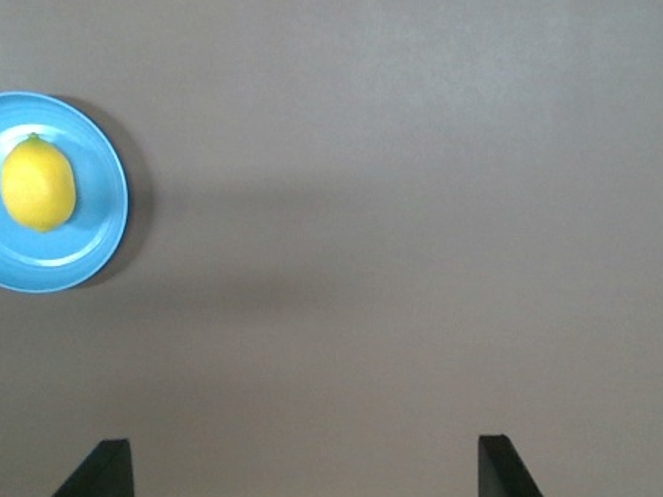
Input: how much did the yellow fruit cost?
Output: can't tell from the photo
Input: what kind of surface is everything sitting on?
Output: a plain, smooth grey-brown surface
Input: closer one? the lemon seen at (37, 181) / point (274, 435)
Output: the lemon seen at (37, 181)
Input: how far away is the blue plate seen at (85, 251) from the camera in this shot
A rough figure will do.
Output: 60 cm
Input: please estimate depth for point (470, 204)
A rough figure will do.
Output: 59 cm
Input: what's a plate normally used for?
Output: It's used for holding and serving food.
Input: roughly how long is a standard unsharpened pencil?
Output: about 19 cm
